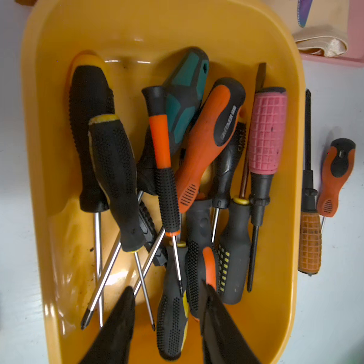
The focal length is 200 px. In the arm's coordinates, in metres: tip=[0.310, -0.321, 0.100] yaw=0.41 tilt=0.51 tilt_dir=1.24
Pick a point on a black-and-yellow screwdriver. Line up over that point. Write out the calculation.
Black-and-yellow screwdriver: pixel (172, 321)
Spot straight below the gripper: (143, 251)
Gap right in the picture: about 0.022 m
Gap up in the picture: about -0.057 m
Picture right, in the arm's axes = (cos(yaw), sin(yaw)) = (cos(0.41), sin(0.41)) = (0.917, 0.399)
Picture up, in the arm's axes = (-sin(yaw), cos(yaw)) = (-0.399, 0.917)
Move = gap right * picture right + gap up * picture up = 0.022 * (0.917, 0.399) + (-0.057) * (-0.399, 0.917) = (0.043, -0.043) m
Goal = tip + move = (0.310, -0.321) + (0.043, -0.043) = (0.353, -0.364) m
Distance to move = sqrt(0.043^2 + (-0.043)^2) = 0.061 m
Lined up to begin with (within 0.02 m)? 0.061 >= 0.02, so no
